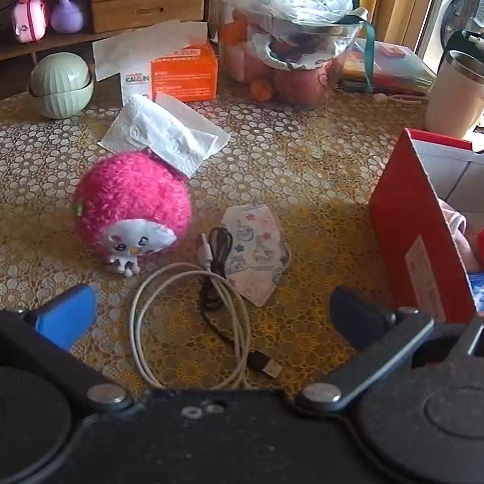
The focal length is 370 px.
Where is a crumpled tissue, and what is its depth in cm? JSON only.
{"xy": [169, 134], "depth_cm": 42.9}
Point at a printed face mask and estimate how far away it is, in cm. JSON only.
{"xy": [257, 252], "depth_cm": 33.7}
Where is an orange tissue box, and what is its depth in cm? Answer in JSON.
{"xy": [183, 70], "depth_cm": 45.7}
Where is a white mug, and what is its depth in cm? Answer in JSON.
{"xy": [463, 100], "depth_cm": 42.4}
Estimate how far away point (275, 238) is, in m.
0.346
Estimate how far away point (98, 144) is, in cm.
43.3
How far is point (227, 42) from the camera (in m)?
0.475
